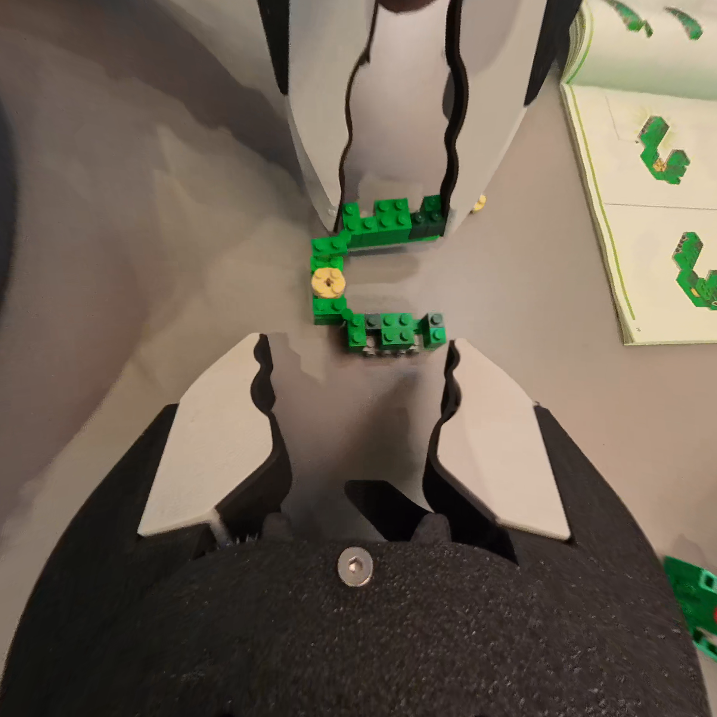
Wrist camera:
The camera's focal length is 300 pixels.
In this image, is the spot at pixel <255, 320> over 0.07 metres away from the camera? Reply YES or NO. Answer: YES.
how far the spot at pixel <255, 320> from the spot at pixel <383, 132> Answer: About 0.146 metres.
the depth at the spot at pixel <489, 155>? Answer: About 0.122 metres.
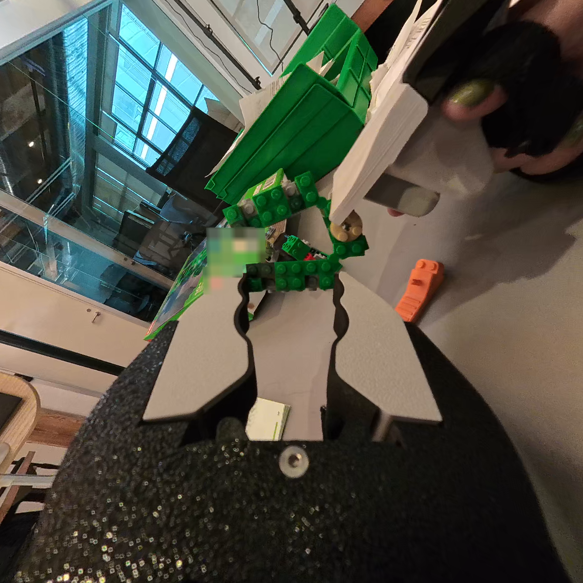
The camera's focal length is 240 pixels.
In this image, is the spot at pixel <45, 394> over 4 metres away from the camera? Reply YES or NO. Answer: NO.
how far the spot at pixel <362, 112> from the spot at pixel <453, 379> Answer: About 0.362 metres.
the depth at the spot at pixel <453, 379>? Answer: About 0.071 metres.
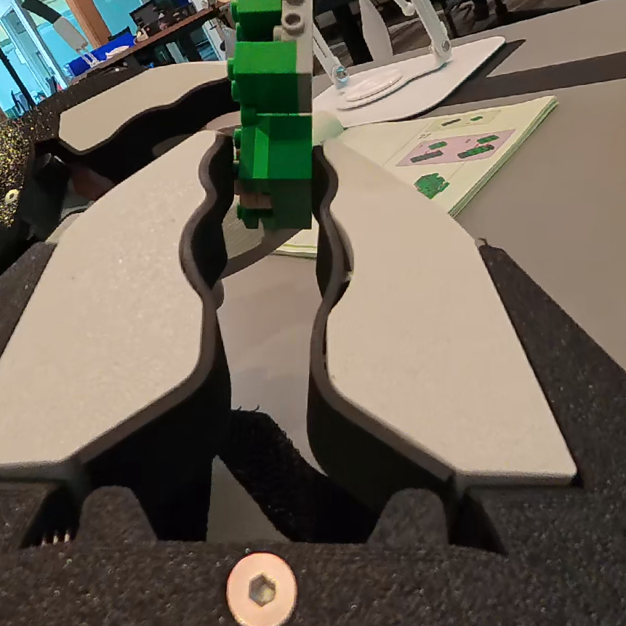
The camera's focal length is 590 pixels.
In this image, is the spot at pixel <443, 305> over 0.04 metres away from the camera? Reply YES or NO. Answer: YES.
how far the spot at pixel <119, 166> from the spot at pixel <443, 305> Answer: About 0.157 metres.
the depth at the spot at pixel <524, 243>? Answer: About 0.269 metres.
